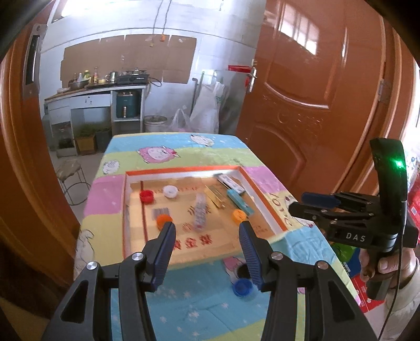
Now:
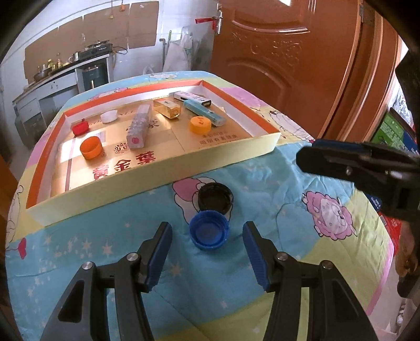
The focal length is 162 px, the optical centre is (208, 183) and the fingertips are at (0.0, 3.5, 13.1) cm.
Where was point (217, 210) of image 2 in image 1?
[247, 278]
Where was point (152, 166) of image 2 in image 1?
[214, 252]
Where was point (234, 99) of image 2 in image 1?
[261, 192]
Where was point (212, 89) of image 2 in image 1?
[246, 176]
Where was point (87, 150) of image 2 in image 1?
[162, 225]
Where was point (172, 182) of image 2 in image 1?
[223, 259]
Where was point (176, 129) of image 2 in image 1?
[222, 217]
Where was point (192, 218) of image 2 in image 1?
[236, 281]
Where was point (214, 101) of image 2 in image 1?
[247, 190]
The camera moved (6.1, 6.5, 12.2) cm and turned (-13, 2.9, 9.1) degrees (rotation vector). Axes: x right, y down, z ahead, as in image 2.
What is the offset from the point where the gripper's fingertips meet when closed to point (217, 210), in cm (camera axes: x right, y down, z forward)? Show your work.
Same point in image 1: (247, 278)
Lens distortion: too large to triangulate
Depth ≈ 13.4 cm
Right of the camera = (x - centre x) * depth / focal length = (217 - 208) * 13.4 / 162 = 0.7 cm
Down from the camera = (y - centre y) * depth / focal length = (210 - 183) * 13.4 / 162 = 2.2 cm
Offset = (right, down, depth) - fingertips = (0.7, 2.2, 13.4) - (0.0, 3.5, 13.1) = (0.7, -1.3, 0.3) cm
Would the fingertips close on that exact spot? maybe
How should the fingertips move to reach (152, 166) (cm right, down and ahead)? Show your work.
Same point in image 1: (214, 252)
Lens distortion: too large to triangulate
Depth ≈ 12.4 cm
Right of the camera ≈ -4.5 cm
Down from the camera ≈ -1.4 cm
Offset = (right, down, depth) - fingertips = (-4.5, -1.4, 12.4) - (0.0, 3.5, 13.1) = (-4.5, -4.9, -0.7) cm
Would the fingertips close on that exact spot? no
